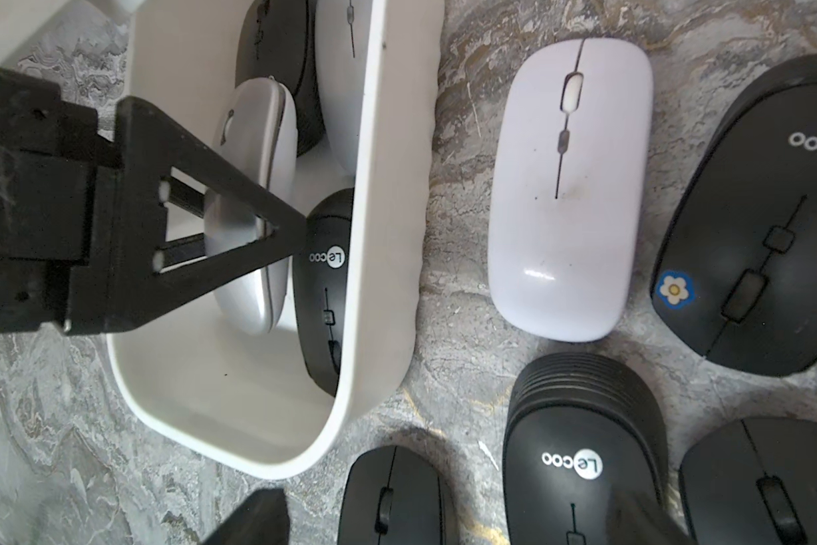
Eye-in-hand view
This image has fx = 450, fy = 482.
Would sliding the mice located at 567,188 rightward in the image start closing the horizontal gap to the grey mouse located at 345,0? No
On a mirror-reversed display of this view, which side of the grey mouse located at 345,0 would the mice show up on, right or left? Left
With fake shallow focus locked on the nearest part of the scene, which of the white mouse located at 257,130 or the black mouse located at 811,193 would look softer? The white mouse
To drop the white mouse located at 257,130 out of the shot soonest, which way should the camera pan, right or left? Right
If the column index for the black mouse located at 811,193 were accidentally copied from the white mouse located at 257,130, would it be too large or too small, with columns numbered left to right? Too small
